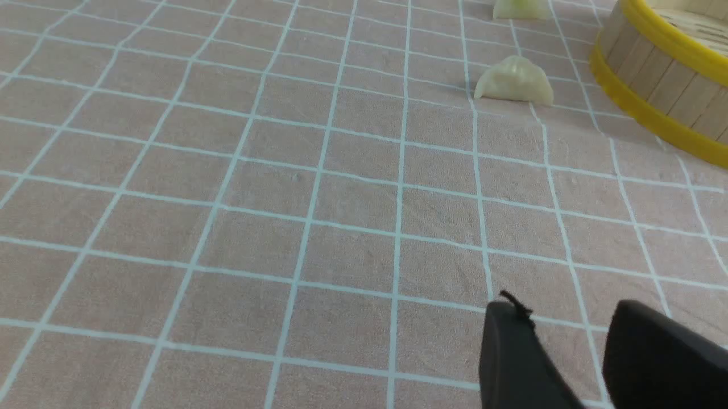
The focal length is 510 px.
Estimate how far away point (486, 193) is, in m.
0.306
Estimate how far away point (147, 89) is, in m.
0.321
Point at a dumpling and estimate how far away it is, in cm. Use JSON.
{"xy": [514, 80], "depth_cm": 38.4}
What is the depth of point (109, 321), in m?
0.213
